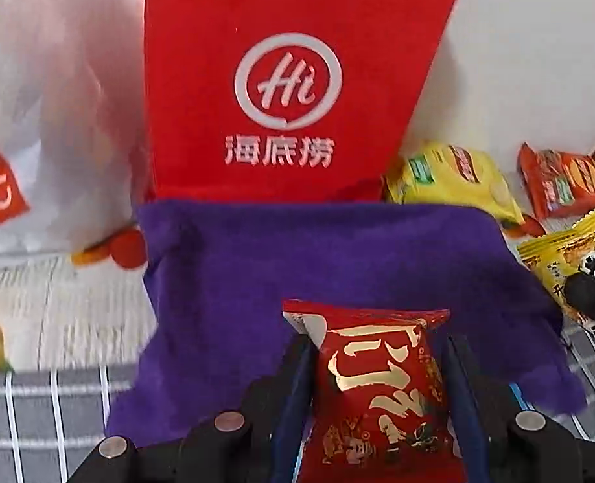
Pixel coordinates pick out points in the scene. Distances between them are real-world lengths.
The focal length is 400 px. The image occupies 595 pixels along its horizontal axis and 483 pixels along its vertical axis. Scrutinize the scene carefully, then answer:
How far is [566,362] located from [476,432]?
0.295 m

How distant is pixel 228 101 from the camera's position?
30.1 cm

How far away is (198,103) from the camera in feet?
0.975

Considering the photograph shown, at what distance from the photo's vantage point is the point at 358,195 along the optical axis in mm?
392

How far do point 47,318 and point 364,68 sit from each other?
338 millimetres

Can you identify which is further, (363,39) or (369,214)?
(369,214)

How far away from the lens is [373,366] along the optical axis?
0.100m

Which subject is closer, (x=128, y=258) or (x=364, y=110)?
(x=364, y=110)

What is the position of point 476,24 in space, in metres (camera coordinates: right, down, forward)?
(0.191, -0.250, 0.371)

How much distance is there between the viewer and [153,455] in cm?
7.3

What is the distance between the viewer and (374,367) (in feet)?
0.328

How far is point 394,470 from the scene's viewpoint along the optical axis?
8.8 cm

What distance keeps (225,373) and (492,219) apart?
326mm

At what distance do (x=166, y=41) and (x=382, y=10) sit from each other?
15.8cm

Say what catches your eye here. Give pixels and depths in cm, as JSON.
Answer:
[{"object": "red pack", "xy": [378, 397], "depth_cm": 9.4}]

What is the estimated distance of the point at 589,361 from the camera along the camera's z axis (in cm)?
31.9

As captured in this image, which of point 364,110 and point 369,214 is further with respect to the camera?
point 369,214

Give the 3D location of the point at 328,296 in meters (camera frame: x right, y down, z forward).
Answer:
(0.027, 0.048, 0.348)
